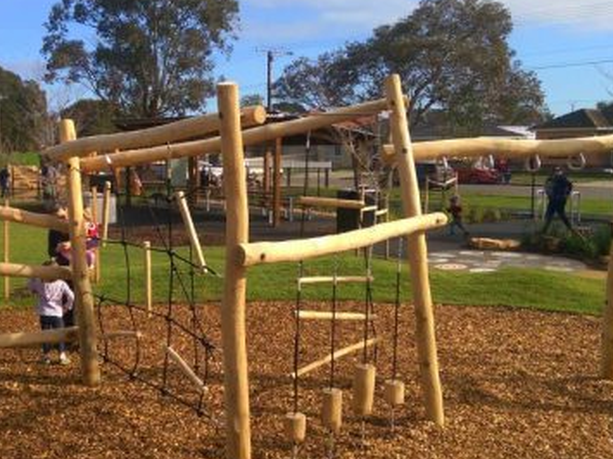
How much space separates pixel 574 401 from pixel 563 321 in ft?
10.2

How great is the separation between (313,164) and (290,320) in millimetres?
65911

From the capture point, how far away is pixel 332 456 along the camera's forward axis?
4.63m

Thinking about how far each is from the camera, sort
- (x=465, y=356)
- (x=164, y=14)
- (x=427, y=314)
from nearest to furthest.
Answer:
(x=427, y=314) < (x=465, y=356) < (x=164, y=14)

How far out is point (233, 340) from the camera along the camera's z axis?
4017 mm

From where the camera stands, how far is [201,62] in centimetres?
4474

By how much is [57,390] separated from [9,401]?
0.38 metres

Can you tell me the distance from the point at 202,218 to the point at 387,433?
59.4ft

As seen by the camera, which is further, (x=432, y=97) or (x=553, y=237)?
(x=432, y=97)

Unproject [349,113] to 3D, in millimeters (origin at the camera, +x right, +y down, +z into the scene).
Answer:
(275, -756, 5192)

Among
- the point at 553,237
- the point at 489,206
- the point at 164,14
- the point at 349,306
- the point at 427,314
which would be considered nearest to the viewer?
the point at 427,314

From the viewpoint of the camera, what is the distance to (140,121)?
18.5 m

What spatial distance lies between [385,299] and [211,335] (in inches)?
119

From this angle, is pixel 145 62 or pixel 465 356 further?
pixel 145 62

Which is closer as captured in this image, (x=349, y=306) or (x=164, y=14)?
(x=349, y=306)

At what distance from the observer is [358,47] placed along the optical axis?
4757cm

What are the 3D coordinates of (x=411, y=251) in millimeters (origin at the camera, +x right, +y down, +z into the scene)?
(652, 135, 5050)

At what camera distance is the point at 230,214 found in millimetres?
3886

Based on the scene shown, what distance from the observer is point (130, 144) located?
488 centimetres

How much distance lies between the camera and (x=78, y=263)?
5781 millimetres

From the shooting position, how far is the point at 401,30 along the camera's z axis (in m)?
46.7

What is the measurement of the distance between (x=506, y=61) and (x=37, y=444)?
45.3 m

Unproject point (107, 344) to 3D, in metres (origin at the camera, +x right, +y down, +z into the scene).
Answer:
(-1.84, 1.07, 7.21)
